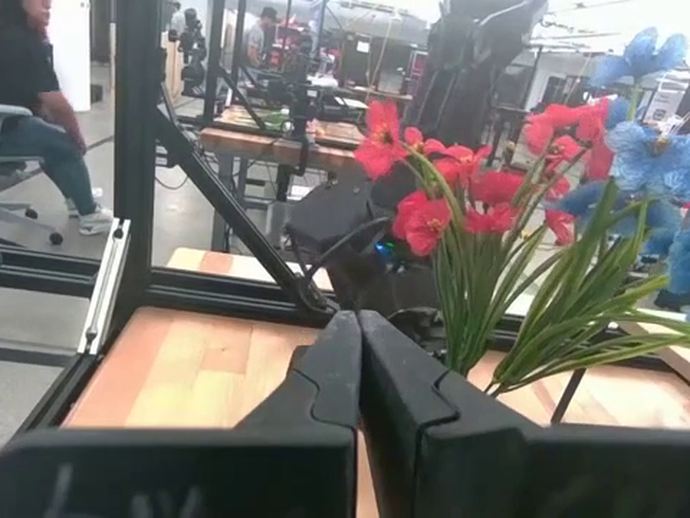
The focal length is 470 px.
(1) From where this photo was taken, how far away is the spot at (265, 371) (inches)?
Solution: Around 18.9 in
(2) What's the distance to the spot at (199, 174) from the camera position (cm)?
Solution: Around 49.8 cm
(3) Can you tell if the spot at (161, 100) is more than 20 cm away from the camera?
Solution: Yes
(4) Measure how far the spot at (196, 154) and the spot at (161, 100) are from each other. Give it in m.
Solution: Around 0.065 m
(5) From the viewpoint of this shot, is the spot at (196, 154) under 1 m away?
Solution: Yes
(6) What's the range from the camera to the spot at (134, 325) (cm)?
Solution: Around 50.8 cm
